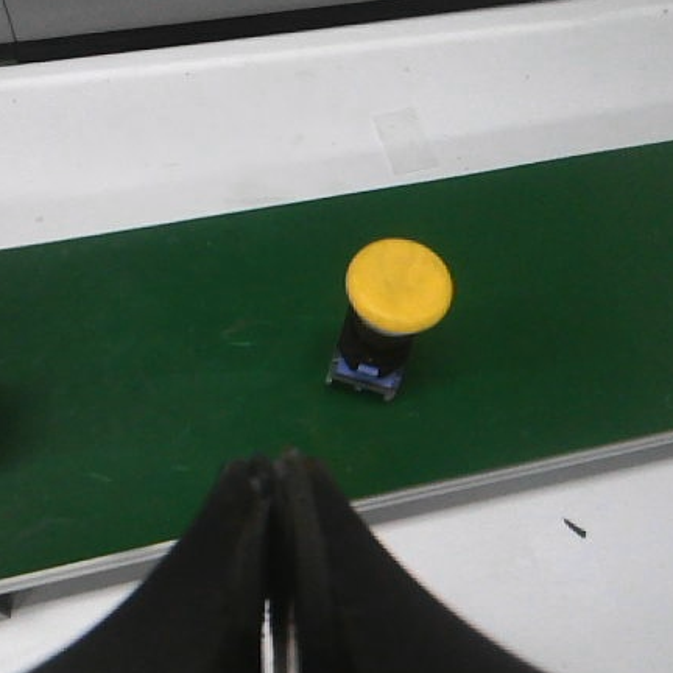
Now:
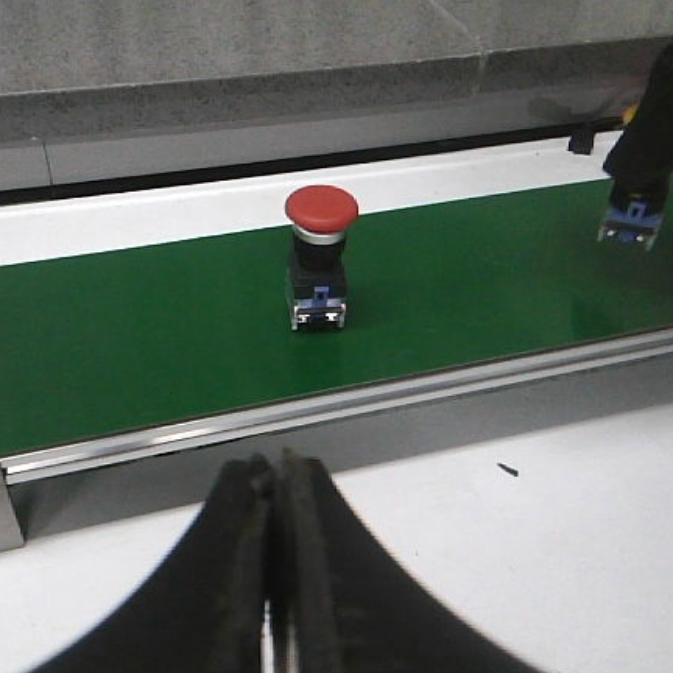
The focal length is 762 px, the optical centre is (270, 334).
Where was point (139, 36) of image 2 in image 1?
out of view
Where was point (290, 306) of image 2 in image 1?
[339, 359]
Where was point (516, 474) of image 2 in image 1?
[584, 535]
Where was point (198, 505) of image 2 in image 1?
hidden
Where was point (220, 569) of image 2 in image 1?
on the gripper
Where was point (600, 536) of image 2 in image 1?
[668, 626]
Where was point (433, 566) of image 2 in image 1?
hidden
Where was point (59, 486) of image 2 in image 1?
hidden
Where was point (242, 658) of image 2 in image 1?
on the gripper
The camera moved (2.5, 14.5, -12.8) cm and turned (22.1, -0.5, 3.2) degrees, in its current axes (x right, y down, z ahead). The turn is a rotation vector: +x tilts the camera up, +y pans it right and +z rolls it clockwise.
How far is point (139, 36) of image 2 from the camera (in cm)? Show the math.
In image 1: out of view, so can't triangulate
Estimated depth ≈ 61.8 cm
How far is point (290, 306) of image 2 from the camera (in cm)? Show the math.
In image 1: (339, 359)
Lens distortion: small
With the camera's turn undone = (339, 359) rotated by (-22.1, 0.5, -3.2) degrees = (363, 668)
Disparity in y = 668 - 306 = 362 px
Pixels from centre = 668 - 334 = 334 px
Depth = (focal length × move down - pixels from centre × move ahead) / disparity = (762 × 14.5 - 334 × (-12.8)) / 362 = (11049 - (-4275.2)) / 362 = 15324.2 / 362 = 42.3 cm
